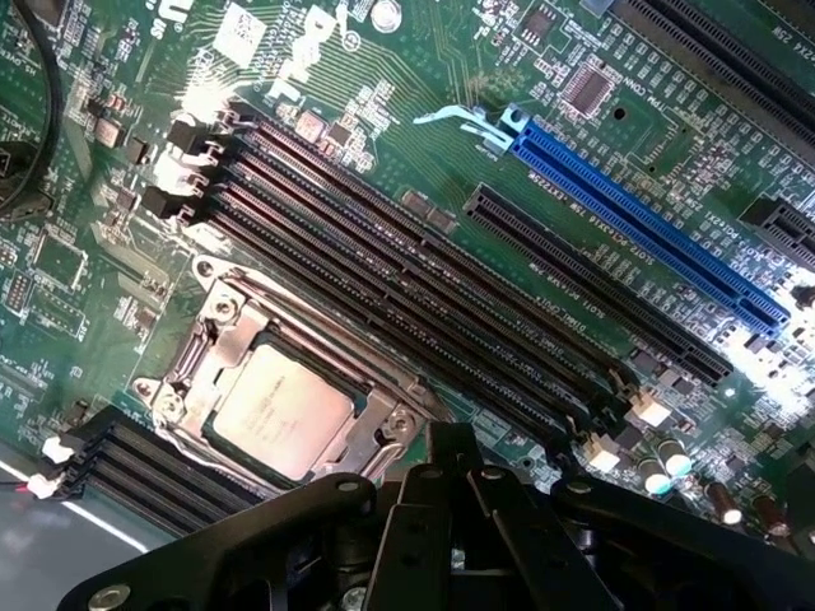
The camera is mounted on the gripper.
Input: i need the depth for the cpu
Output: 16.9 centimeters
Input: Let's figure out how wide the cpu is.
Output: 3.8 centimeters
